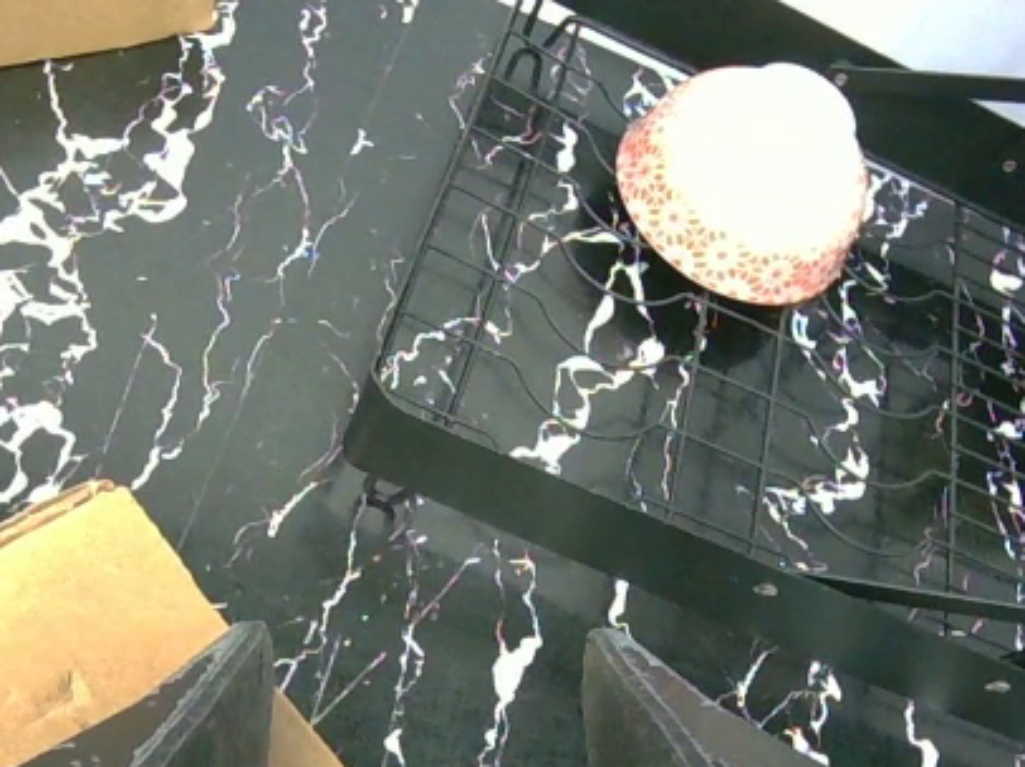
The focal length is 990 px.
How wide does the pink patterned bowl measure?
about 10 centimetres

